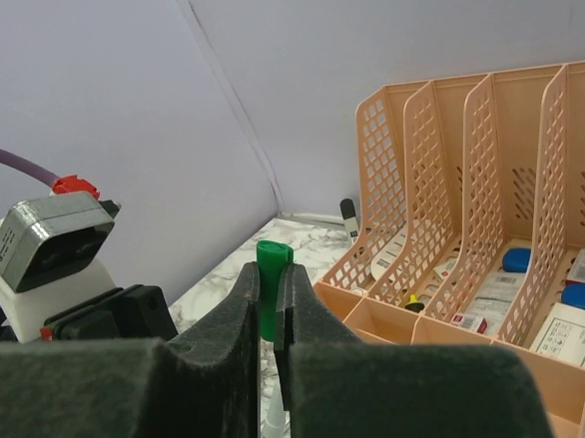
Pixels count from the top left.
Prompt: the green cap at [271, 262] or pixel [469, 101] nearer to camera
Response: The green cap at [271, 262].

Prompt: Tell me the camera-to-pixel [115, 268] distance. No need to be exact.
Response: Roughly 75 cm.

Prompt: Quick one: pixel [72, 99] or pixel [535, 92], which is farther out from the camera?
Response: Pixel [72, 99].

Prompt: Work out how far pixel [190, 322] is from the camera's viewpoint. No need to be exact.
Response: Roughly 73 cm.

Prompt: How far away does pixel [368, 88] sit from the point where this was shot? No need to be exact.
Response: Roughly 63 cm.

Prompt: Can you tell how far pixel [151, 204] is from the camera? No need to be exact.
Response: Roughly 78 cm.

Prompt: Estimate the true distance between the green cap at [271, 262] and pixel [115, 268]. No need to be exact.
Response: Roughly 70 cm.

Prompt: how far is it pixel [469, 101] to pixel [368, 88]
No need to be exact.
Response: Roughly 21 cm.

